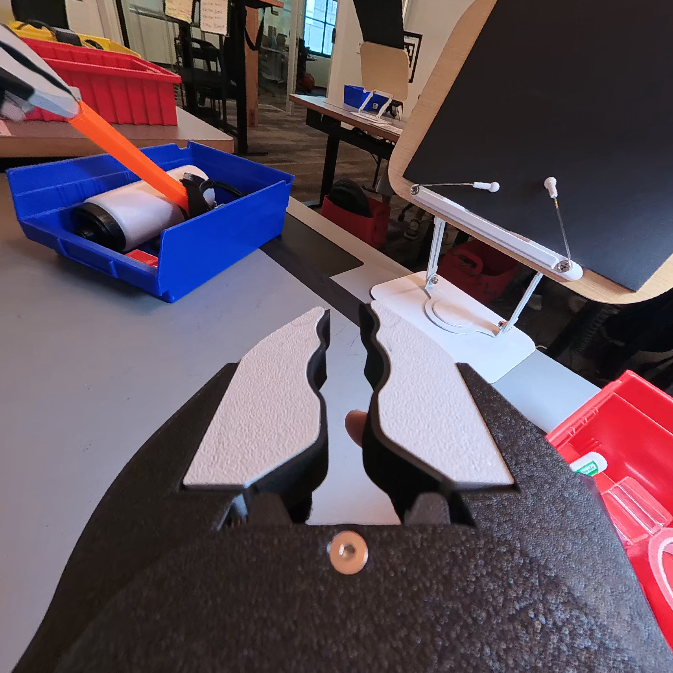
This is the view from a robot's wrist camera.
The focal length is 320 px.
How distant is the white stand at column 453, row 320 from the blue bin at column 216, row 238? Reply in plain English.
Around 34.7 cm.
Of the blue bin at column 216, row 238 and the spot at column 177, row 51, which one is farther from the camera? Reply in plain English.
The spot at column 177, row 51 is farther.
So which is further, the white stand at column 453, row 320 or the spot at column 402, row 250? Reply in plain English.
The spot at column 402, row 250 is more distant.
